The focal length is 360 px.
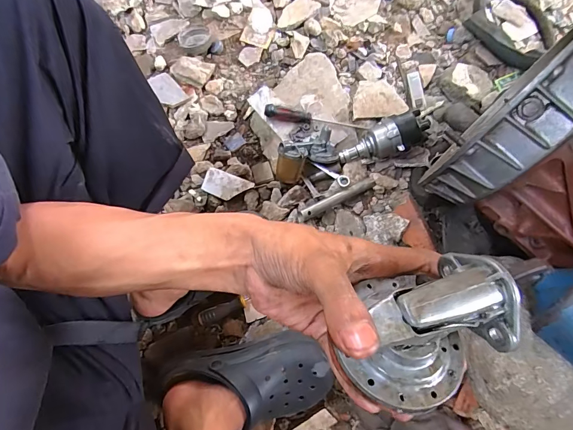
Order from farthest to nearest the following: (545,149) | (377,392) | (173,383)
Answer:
(173,383) > (545,149) > (377,392)

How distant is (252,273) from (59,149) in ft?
0.808

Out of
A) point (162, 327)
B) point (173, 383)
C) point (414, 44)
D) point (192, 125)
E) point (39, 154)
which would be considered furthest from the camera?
point (414, 44)

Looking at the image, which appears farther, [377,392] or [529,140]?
[529,140]

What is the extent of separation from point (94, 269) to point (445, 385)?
26.1 centimetres

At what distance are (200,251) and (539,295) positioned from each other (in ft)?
1.232

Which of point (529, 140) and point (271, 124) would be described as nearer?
point (529, 140)

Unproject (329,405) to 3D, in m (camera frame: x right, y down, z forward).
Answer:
(0.072, 0.318, 0.606)

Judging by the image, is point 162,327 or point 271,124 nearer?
point 162,327

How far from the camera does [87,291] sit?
0.302 meters

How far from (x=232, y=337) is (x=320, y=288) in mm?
510

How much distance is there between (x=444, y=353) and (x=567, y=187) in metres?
0.330

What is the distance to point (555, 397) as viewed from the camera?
1.389ft

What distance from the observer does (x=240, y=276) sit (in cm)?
25.1

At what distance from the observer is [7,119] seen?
12.56 inches

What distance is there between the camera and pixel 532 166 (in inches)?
16.08

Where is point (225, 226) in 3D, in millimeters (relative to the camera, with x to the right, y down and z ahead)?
(-43, 8, 256)

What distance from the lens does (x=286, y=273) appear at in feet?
0.696

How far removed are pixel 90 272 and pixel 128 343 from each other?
184 mm

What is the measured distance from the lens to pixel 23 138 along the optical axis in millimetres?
331

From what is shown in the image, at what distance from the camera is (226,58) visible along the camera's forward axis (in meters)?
0.852

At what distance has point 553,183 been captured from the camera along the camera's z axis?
1.386 feet

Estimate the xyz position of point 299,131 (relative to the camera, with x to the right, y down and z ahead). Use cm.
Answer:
(2.8, -17.6, 76.5)
